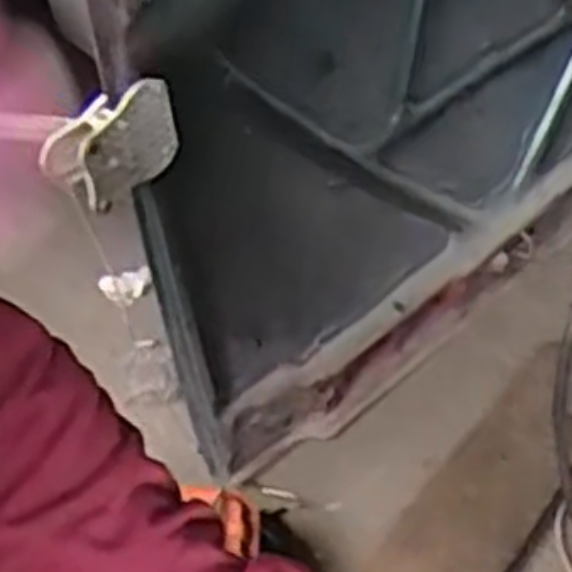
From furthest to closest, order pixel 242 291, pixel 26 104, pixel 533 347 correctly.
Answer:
pixel 533 347, pixel 242 291, pixel 26 104

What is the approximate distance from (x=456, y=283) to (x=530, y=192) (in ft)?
0.627

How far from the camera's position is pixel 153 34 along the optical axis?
43.73 inches

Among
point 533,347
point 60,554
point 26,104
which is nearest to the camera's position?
point 60,554

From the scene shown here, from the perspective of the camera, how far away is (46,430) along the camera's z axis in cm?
42.1

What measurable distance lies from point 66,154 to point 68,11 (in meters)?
0.457

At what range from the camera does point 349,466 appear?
1.699 meters

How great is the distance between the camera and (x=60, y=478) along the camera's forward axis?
41.7 cm

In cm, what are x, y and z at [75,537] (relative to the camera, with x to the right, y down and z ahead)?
(-7.0, 8.4, 40.7)

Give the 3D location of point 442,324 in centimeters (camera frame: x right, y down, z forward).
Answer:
(23.7, 5.8, 174.8)

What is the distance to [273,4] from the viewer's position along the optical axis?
123.9cm

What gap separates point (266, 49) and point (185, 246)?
0.275 metres

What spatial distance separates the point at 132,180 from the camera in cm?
119.8

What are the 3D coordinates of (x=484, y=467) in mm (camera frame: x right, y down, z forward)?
(276, 252, 1609)

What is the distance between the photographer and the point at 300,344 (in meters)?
1.582

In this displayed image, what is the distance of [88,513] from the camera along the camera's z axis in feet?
1.349

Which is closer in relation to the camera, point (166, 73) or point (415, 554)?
point (166, 73)

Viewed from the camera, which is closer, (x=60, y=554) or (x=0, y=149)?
(x=60, y=554)

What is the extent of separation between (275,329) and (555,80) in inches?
22.80

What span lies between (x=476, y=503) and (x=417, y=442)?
0.154 metres

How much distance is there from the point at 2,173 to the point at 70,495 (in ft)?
2.708

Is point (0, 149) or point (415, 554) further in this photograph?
point (415, 554)

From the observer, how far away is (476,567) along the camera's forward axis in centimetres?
154.6
